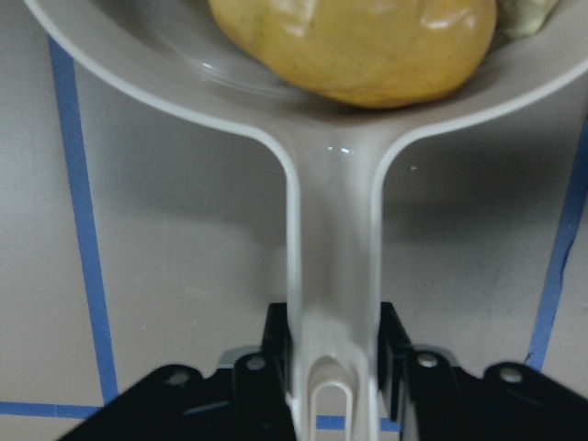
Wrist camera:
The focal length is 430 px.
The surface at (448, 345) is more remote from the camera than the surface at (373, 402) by 8.8 cm.
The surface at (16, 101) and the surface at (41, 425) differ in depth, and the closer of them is the surface at (16, 101).
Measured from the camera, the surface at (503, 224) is 20.9 cm away.
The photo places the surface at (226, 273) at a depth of 22.1 cm.
